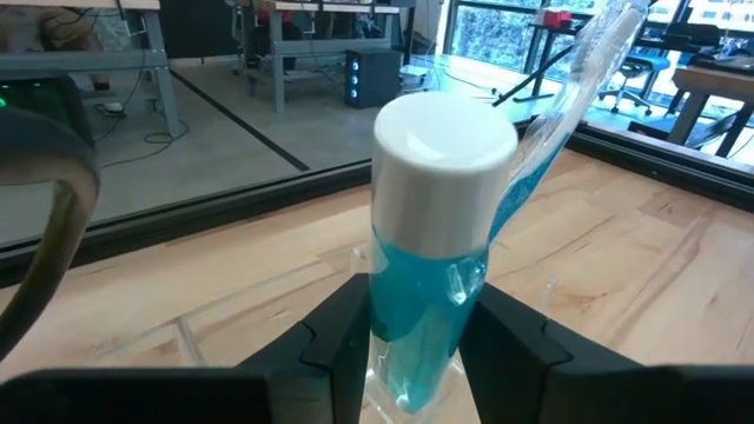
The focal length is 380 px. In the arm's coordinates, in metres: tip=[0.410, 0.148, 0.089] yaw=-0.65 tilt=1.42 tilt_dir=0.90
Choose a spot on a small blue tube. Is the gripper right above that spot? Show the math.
Small blue tube: at (427, 283)
Spot straight below the gripper: below the picture
Error right in the picture ~ -0.003 m
Error up in the picture ~ -0.026 m, ignoring height (the point only appears above the landing spot because of the viewpoint)
Picture right, in the arm's axes = (cos(yaw), sin(yaw)) = (cos(-0.65), sin(-0.65)) = (0.796, -0.605)
Picture up, in the arm's axes = (-sin(yaw), cos(yaw)) = (0.605, 0.796)
Move = error right * picture right + error up * picture up = -0.003 * (0.796, -0.605) + (-0.026) * (0.605, 0.796) = (-0.018, -0.019) m
Target = tip + move = (0.410, 0.148) + (-0.018, -0.019) = (0.392, 0.129) m
Length of the move = sqrt((-0.018)**2 + (-0.019)**2) = 0.026 m
Lined up (within 0.02 m)? 0.026 >= 0.02, so no
